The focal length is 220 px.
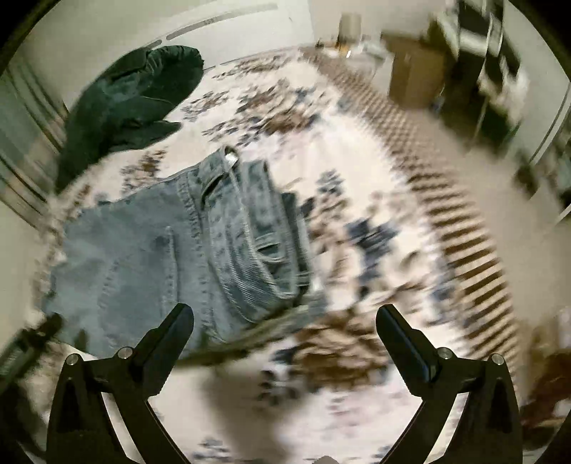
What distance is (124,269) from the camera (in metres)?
0.163

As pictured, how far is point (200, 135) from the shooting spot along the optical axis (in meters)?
0.548

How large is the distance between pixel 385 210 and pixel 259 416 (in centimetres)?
40.5

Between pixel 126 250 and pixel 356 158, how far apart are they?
17.36 inches

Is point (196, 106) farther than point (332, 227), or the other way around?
point (196, 106)

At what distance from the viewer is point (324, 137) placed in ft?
1.533

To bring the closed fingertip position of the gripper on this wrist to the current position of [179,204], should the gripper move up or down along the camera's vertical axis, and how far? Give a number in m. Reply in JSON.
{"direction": "up", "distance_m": 0.067}

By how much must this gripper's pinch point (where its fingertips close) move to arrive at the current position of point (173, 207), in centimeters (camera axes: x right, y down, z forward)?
(-9.3, -6.5, 3.7)

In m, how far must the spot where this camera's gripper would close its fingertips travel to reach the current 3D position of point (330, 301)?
0.206

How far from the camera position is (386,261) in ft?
1.076

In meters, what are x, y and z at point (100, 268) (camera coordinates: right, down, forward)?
(-0.188, 0.028, 0.166)

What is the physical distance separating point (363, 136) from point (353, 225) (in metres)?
0.253

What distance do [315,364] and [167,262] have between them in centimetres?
24.7

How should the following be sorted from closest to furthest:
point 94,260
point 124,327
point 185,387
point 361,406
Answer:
point 124,327 < point 94,260 < point 361,406 < point 185,387

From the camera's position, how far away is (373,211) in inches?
14.46

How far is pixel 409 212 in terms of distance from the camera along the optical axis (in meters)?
0.357

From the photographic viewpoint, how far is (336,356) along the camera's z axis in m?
0.281

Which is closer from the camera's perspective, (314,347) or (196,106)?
(314,347)

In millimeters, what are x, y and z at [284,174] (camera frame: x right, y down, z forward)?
(2, -136, 431)

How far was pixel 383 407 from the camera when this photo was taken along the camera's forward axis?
9.22 inches

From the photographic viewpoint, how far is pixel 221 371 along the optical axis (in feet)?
0.948

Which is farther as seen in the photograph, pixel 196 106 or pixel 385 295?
pixel 196 106

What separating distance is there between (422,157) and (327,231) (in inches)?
12.38

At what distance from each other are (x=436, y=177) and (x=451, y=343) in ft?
1.128

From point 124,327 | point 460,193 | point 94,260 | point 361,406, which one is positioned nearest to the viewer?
point 124,327

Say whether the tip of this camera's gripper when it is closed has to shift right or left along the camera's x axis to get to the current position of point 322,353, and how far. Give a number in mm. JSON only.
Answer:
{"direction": "right", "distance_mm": 56}

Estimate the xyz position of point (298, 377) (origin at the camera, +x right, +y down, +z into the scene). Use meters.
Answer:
(0.022, 0.198, 0.276)
